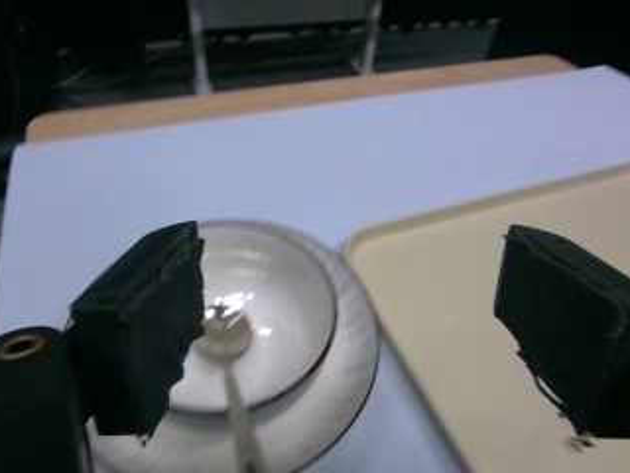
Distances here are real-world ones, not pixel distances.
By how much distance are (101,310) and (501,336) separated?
0.935 ft

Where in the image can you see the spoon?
[233, 393]

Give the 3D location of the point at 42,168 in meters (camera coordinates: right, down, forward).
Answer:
(-0.251, -0.063, 0.389)

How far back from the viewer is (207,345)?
0.791ft

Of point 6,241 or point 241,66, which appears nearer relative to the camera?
point 6,241

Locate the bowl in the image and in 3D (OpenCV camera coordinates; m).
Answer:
(278, 296), at (-0.022, 0.035, 0.253)

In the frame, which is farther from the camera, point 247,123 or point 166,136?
point 247,123

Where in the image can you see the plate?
(359,359)

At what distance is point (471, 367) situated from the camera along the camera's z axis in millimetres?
274

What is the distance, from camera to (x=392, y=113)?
0.51m

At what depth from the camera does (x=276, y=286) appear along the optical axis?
0.828 ft

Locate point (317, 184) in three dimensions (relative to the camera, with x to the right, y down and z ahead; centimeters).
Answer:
(0.3, -4.9, 40.1)

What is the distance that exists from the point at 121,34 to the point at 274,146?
58.11 inches

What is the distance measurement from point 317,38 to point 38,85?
1427mm

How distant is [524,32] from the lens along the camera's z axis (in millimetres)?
1396

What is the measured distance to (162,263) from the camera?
0.261 ft

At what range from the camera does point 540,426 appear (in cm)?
25.0

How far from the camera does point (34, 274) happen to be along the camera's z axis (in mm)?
305

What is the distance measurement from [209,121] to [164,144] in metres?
0.06

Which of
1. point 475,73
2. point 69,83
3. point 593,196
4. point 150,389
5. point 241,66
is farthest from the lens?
point 241,66
